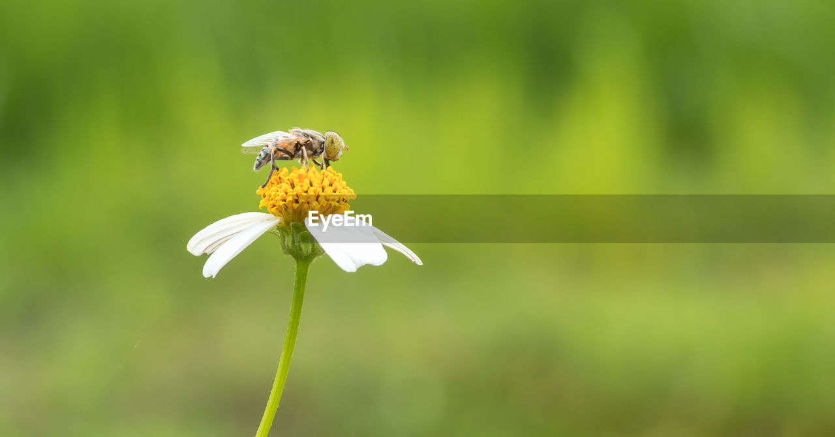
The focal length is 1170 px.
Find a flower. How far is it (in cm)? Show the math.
Pixel: (297, 220)
Opposite edges: (191, 237), (413, 252)
Apparent size = sqrt((413 - 191)^2 + (252 - 237)^2) = 223 px
True size: about 2.2 cm
Depth = focal length * true size / apparent size = 1170 * 2.2 / 223 = 11.5 cm
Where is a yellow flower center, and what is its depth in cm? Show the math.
Pixel: (304, 194)
Opposite edges: (256, 193), (353, 190)
Apparent size = sqrt((353 - 256)^2 + (193 - 190)^2) = 97 px
True size: about 1.0 cm
Depth = focal length * true size / apparent size = 1170 * 1.0 / 97 = 12.1 cm
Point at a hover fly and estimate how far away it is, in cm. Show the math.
Pixel: (295, 148)
Opposite edges: (241, 150), (348, 146)
Apparent size = sqrt((348 - 241)^2 + (150 - 146)^2) = 107 px
True size: about 1.1 cm
Depth = focal length * true size / apparent size = 1170 * 1.1 / 107 = 12.0 cm
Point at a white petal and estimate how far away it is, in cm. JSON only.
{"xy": [224, 231], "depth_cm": 11.5}
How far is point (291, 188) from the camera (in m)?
0.120
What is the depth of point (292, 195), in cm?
12.0
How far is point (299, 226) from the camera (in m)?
0.119
